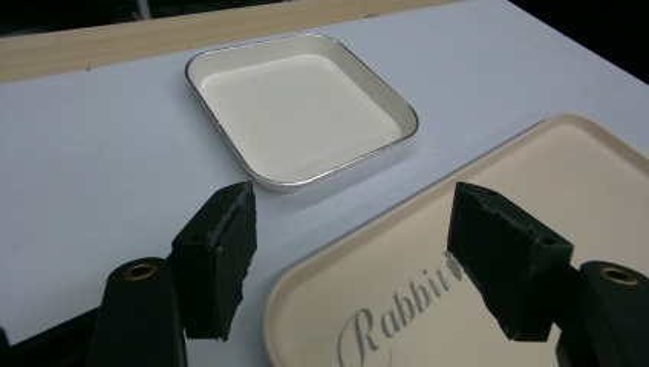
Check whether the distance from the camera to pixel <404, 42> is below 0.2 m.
No
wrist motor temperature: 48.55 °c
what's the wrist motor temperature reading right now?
the wrist motor is reading 48.55 °c.
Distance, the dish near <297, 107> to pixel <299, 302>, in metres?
I get 0.17 m.
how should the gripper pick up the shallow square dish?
grip it gently by one raised side wall and keep it level as you lift.
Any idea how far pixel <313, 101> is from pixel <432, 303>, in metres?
Around 0.19 m.
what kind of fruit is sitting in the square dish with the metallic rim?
there's no fruit in it, the square dish is empty.
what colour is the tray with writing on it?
beige
